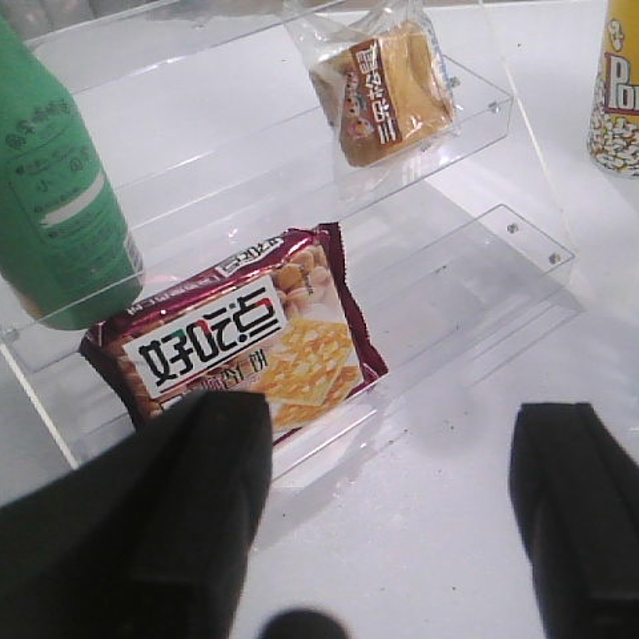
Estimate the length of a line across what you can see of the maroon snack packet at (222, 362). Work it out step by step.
Physical size ~ 13.7 cm
Endpoints: (128, 409), (353, 298)
Size in pixels = sqrt((353 - 128)**2 + (409 - 298)**2) = 251 px
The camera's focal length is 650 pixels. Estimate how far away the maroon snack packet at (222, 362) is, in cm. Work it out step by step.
Distance from the camera = focal length * physical size / size in pixels = 650 * 13.7 / 251 = 35.5 cm
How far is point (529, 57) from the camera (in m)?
0.74
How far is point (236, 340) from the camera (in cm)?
34.9
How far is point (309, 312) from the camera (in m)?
0.37
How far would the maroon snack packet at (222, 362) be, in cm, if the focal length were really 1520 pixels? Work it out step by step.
Distance from the camera = focal length * physical size / size in pixels = 1520 * 13.7 / 251 = 83.0 cm
